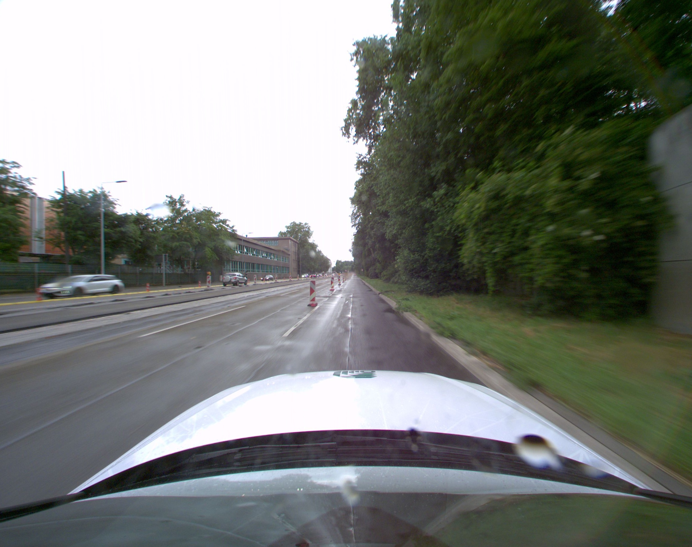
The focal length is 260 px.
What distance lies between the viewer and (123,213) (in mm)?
27876

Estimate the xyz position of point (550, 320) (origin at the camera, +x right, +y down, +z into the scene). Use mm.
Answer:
(4849, 1164, 6283)

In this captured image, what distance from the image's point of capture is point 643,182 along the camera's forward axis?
604cm

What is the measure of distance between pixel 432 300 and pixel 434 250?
340 centimetres

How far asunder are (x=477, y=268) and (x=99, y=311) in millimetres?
14357

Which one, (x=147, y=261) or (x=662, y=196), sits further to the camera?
(x=147, y=261)

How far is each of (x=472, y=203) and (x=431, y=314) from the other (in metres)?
3.62

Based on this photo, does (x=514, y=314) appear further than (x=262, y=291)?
No

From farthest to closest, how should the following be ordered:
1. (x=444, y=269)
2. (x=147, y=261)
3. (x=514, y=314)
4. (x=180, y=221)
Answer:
(x=180, y=221) > (x=147, y=261) > (x=444, y=269) > (x=514, y=314)

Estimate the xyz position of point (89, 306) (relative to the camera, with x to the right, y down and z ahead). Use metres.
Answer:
(-11.58, 1.49, 11.46)

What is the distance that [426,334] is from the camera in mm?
6477

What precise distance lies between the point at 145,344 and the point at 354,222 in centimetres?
6028

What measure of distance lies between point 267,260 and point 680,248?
81.0m

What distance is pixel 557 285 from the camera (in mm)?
6336

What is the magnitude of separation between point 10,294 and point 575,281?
34619 mm

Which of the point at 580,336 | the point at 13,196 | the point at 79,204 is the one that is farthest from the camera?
the point at 79,204

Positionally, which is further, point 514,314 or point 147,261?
point 147,261

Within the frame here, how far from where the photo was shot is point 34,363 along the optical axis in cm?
458

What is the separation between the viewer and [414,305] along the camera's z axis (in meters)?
10.3

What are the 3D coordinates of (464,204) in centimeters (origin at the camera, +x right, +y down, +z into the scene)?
(369, -215, 840)

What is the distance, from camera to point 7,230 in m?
20.8

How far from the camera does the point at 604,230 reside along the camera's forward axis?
567 centimetres

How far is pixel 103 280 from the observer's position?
18101 mm
